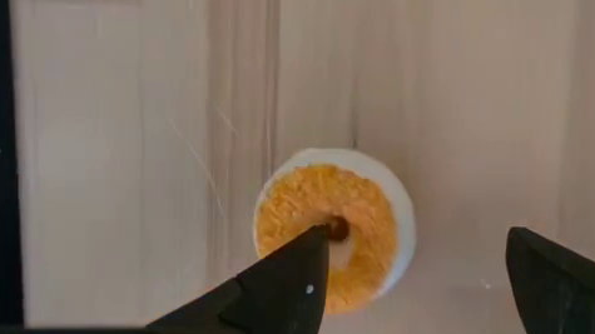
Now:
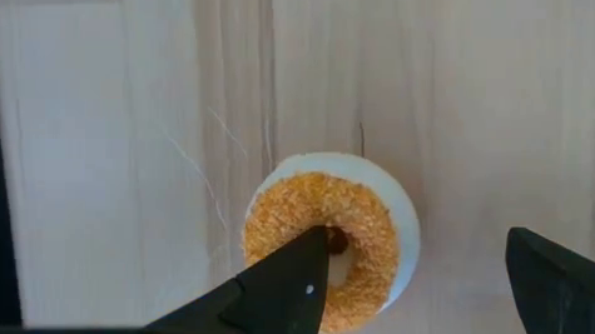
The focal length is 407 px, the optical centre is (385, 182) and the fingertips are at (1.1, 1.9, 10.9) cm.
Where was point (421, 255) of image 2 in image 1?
[416, 247]
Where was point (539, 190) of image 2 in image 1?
[517, 190]
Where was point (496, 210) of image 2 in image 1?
[479, 207]
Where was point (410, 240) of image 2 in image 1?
[407, 232]
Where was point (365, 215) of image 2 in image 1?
[369, 206]
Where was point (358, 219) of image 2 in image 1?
[363, 210]
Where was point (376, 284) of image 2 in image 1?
[374, 271]
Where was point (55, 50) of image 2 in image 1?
[74, 45]
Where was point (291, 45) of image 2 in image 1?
[294, 49]
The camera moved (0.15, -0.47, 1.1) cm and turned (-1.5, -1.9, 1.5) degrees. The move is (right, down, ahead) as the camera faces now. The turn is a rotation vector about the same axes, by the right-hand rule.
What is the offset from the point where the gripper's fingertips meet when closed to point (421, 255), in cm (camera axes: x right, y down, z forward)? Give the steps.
Same point in image 1: (416, 247)
Lens distortion: small
With the camera's turn undone = (416, 247) rotated by (1.5, 1.9, -1.5) degrees = (431, 235)
Parallax in y = 235 - 255 = -20 px
Pixels from centre = 235 - 182 = 53 px
Depth = (focal length * move down - pixels from centre * move ahead) / parallax = (407 * (-0.47) - 53 * 1.1) / (-20) = (-191.29 - 58.3) / (-20) = -249.59 / (-20) = 12.5 cm
Right of the camera = (x - centre x) * depth / focal length = (421 - 385) * 12.5 / 407 = 1.1 cm
Down from the camera = (y - centre y) * depth / focal length = (255 - 182) * 12.5 / 407 = 2.2 cm
Offset = (right, down, depth) - fingertips = (1.1, 2.2, 12.5) - (1.1, 1.9, 10.9) = (0.0, 0.3, 1.6) cm
Between the fingers? maybe
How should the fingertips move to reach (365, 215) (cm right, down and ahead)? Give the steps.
Same point in image 1: (369, 206)
Lens distortion: small
With the camera's turn undone = (369, 206) rotated by (1.5, 1.9, -1.5) degrees = (383, 196)
Parallax in y = 196 - 215 = -19 px
Pixels from centre = 196 - 182 = 14 px
Depth = (focal length * move down - pixels from centre * move ahead) / parallax = (407 * (-0.47) - 14 * 1.1) / (-19) = (-191.29 - 15.4) / (-19) = -206.69 / (-19) = 10.9 cm
Right of the camera = (x - centre x) * depth / focal length = (365 - 385) * 10.9 / 407 = -0.5 cm
Down from the camera = (y - centre y) * depth / focal length = (215 - 182) * 10.9 / 407 = 0.9 cm
Offset = (right, down, depth) - fingertips = (-0.5, 0.9, 10.9) - (1.1, 1.9, 10.9) = (-1.6, -1.0, 0.0) cm
Between the fingers? yes
